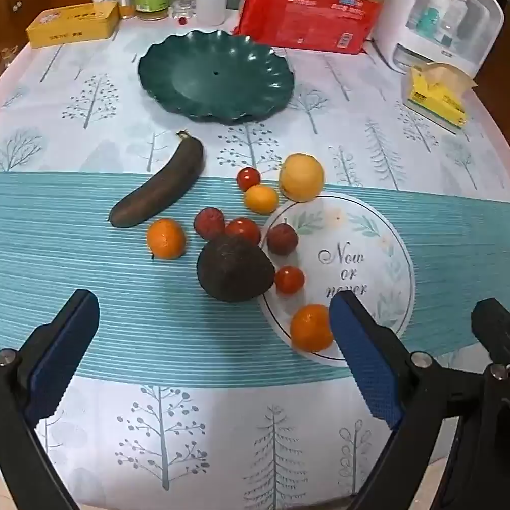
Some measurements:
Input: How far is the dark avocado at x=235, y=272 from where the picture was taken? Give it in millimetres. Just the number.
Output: 252
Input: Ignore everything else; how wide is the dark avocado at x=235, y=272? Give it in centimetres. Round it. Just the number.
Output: 6
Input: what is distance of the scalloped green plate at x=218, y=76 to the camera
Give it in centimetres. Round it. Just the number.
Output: 45
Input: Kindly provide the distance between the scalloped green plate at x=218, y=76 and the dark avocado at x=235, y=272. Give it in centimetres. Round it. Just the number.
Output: 33
